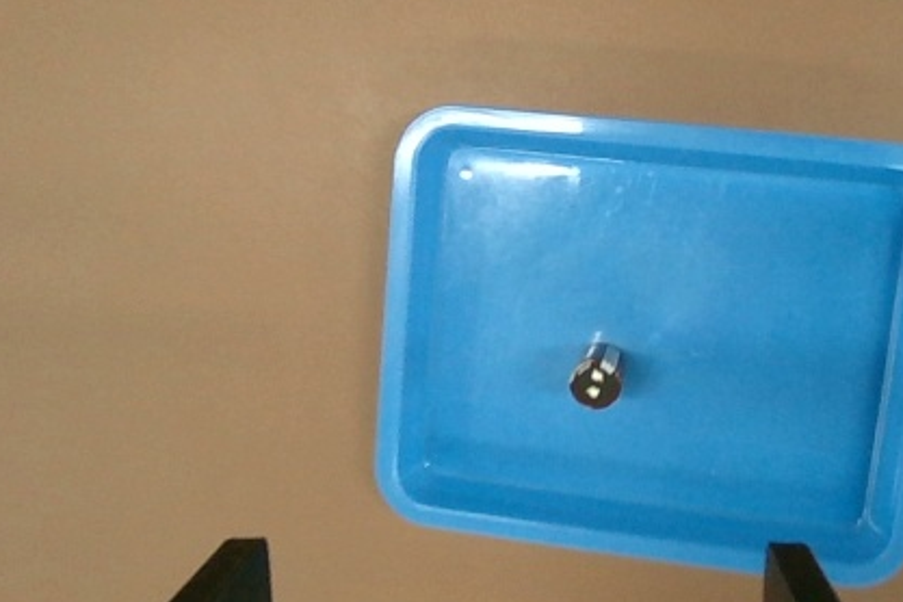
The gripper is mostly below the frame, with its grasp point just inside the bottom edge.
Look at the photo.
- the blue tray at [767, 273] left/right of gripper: right
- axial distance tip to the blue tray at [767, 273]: 356 millimeters
